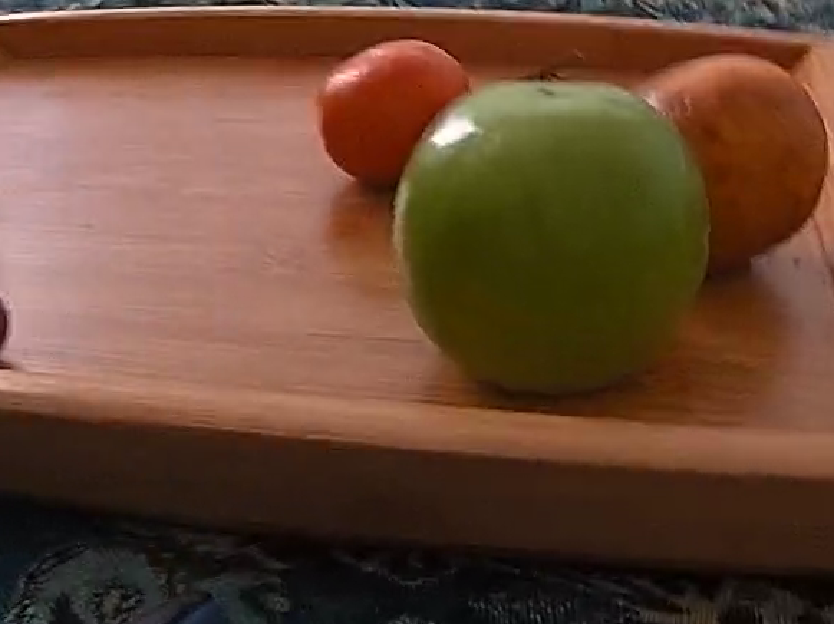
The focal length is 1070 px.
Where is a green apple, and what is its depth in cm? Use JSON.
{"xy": [554, 214], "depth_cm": 18.0}
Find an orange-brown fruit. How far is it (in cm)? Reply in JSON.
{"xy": [754, 129], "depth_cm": 22.4}
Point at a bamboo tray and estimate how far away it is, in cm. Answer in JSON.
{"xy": [220, 356], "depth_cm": 21.1}
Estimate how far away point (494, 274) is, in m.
0.184
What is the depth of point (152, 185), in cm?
27.8
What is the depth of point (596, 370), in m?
0.192
